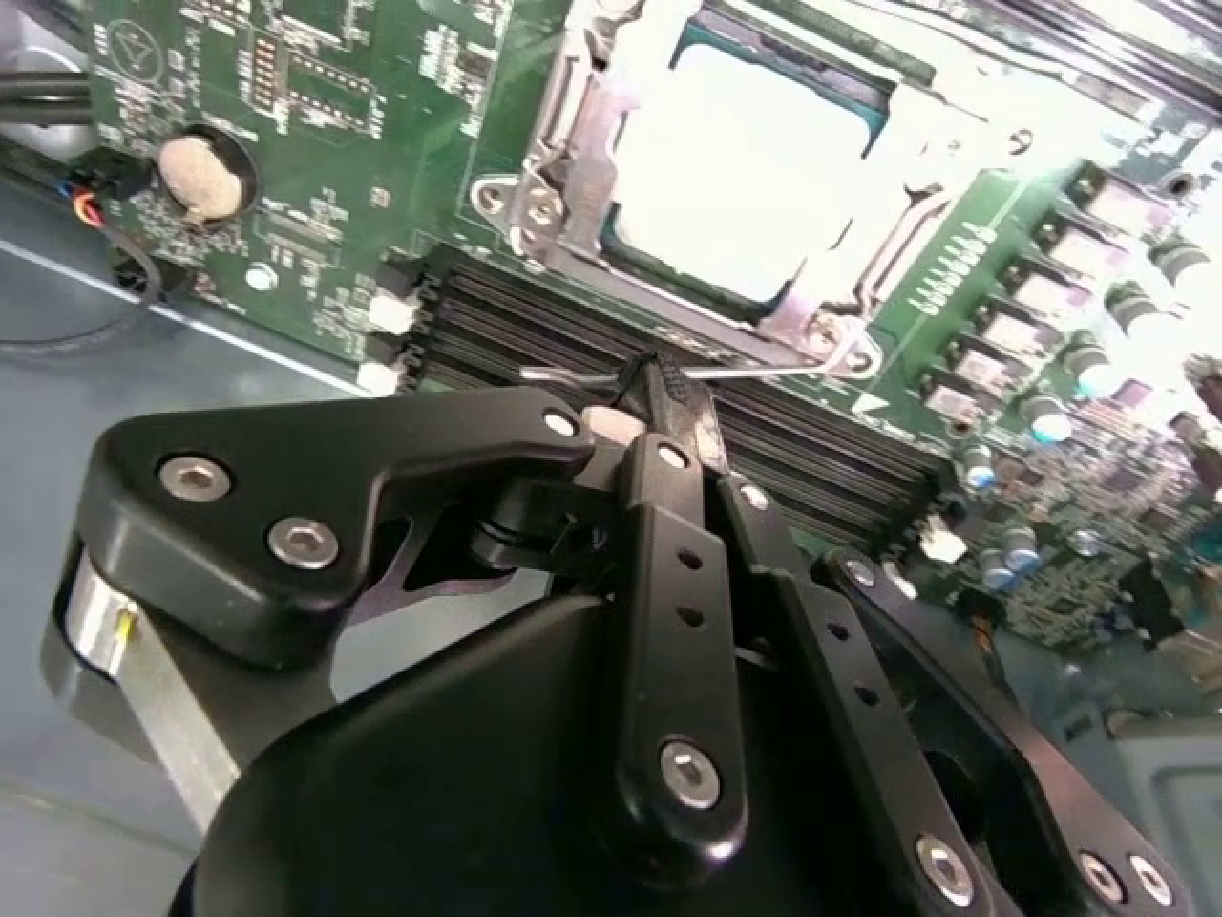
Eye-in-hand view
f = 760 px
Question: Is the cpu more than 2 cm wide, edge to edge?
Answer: yes

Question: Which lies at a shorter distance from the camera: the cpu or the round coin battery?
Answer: Going with the cpu.

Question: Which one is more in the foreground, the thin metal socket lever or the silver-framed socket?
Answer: Closer: the silver-framed socket

